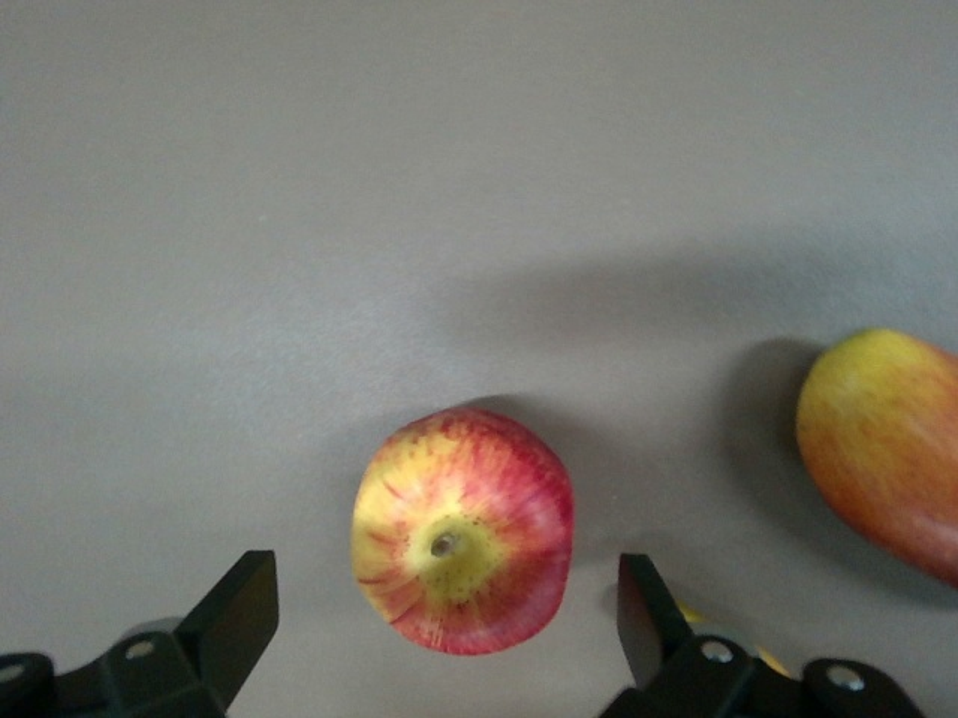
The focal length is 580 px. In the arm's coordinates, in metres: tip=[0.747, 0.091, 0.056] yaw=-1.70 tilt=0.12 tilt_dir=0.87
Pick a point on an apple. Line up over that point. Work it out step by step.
Apple: at (461, 533)
Spot straight below the gripper: (447, 584)
Error right in the image ≈ 0.004 m
Error up in the image ≈ 0.015 m
Image right, in the arm's axes = (cos(yaw), sin(yaw)) = (cos(-1.70), sin(-1.70)) = (-0.129, -0.992)
Image up, in the arm's axes = (-sin(yaw), cos(yaw)) = (0.992, -0.129)
Move = error right × image right + error up × image up = 0.004 × (-0.129, -0.992) + 0.015 × (0.992, -0.129) = (0.014, -0.006) m
Goal = tip + move = (0.747, 0.091) + (0.014, -0.006) = (0.761, 0.085) m
Length of the move = √(0.014² + (-0.006)²) = 0.015 m
Lined up before the move (within 0.02 m)? 0.015 < 0.02, so yes
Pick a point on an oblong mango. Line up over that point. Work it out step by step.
Oblong mango: at (882, 449)
Spot straight below the gripper: (447, 584)
Error right in the image ≈ 0.122 m
Error up in the image ≈ 0.037 m
Image right, in the arm's axes = (cos(yaw), sin(yaw)) = (cos(-1.70), sin(-1.70)) = (-0.129, -0.992)
Image up, in the arm's axes = (-sin(yaw), cos(yaw)) = (0.992, -0.129)
Move = error right × image right + error up × image up = 0.122 × (-0.129, -0.992) + 0.037 × (0.992, -0.129) = (0.021, -0.126) m
Goal = tip + move = (0.747, 0.091) + (0.021, -0.126) = (0.768, -0.035) m
Length of the move = √(0.021² + (-0.126)²) = 0.128 m
Lined up before the move (within 0.02 m)? 0.128 ≥ 0.02, so no
